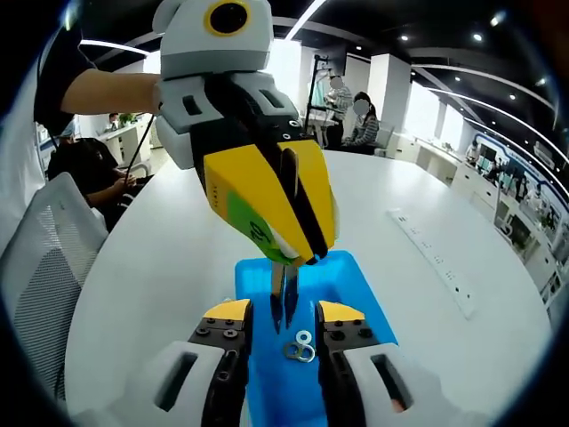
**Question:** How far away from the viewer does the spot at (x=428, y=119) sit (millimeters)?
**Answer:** 3411

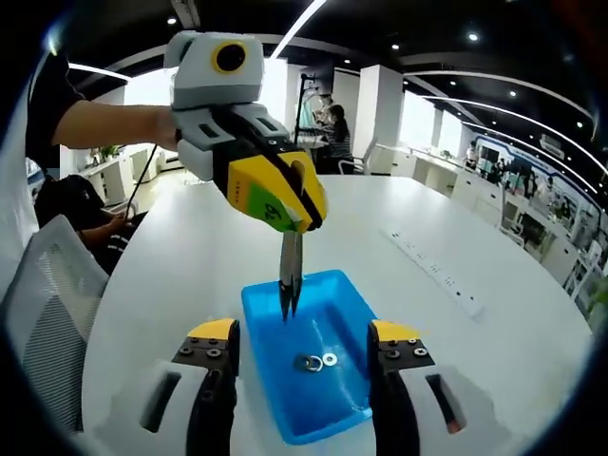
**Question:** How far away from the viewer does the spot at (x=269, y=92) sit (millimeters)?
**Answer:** 3291

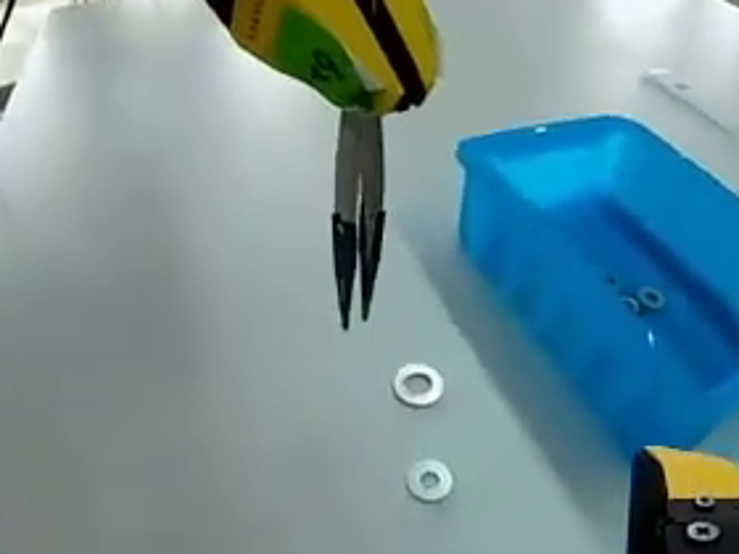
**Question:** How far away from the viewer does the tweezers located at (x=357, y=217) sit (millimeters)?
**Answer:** 164

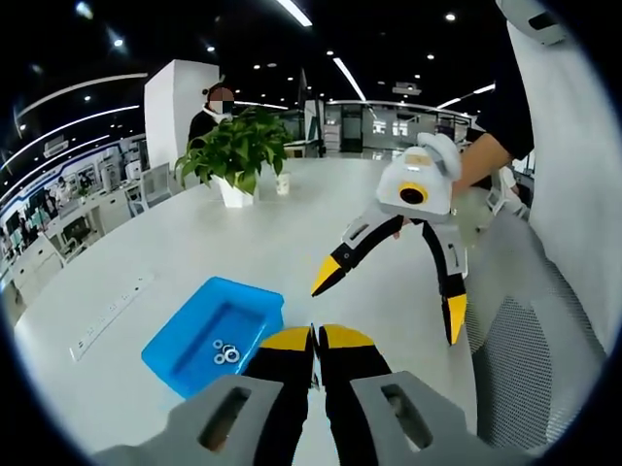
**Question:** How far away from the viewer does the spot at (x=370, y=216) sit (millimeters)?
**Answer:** 231

